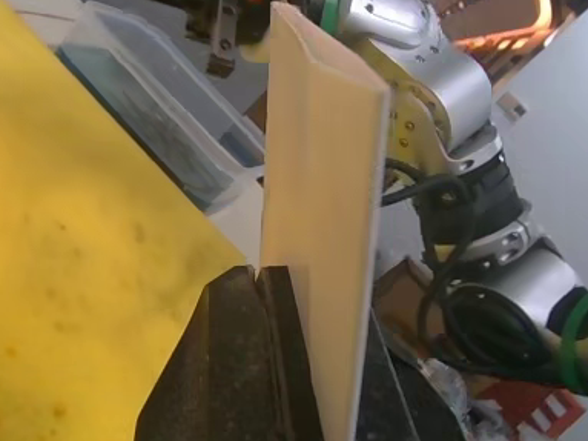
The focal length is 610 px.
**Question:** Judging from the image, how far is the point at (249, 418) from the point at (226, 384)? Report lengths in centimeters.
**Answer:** ~0.5 cm

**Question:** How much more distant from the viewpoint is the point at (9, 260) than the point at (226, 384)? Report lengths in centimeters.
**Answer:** That's about 19.7 cm.

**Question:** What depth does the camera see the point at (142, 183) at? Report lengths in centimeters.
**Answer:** It's 41.9 cm away.

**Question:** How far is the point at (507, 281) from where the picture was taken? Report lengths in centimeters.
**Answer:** Roughly 38.1 cm from the viewpoint.

